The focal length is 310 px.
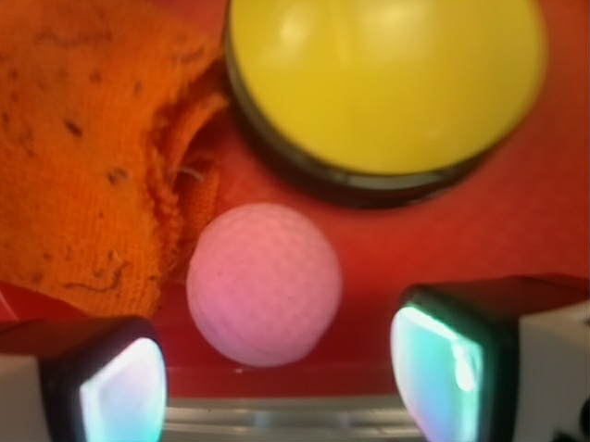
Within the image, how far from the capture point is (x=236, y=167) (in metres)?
0.091

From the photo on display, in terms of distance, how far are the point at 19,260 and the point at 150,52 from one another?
6.4 cm

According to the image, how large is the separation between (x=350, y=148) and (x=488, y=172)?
56 mm

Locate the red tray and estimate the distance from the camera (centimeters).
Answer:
[480, 239], 9.7 centimeters

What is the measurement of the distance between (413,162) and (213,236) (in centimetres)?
4.9

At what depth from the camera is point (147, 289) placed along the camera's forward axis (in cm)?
7.4

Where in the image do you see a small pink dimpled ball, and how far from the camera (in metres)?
(265, 283), 0.069 metres

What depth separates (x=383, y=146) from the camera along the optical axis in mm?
67

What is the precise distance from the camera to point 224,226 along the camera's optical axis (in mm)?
73

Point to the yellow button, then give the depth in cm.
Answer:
(382, 77), 6.5 cm

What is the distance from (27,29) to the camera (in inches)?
2.64

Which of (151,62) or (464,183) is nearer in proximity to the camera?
(151,62)

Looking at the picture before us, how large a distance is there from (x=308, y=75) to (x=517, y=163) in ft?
0.241

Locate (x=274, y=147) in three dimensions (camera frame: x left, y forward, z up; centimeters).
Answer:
(0.5, 7.7, 1.8)

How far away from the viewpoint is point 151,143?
6.5 centimetres

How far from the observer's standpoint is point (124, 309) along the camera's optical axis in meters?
0.075

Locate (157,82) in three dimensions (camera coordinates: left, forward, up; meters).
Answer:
(0.031, 0.066, 0.031)

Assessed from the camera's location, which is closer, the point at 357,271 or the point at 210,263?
the point at 210,263

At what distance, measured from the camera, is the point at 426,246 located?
0.321 ft

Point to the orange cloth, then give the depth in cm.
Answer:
[81, 145], 6.8 cm
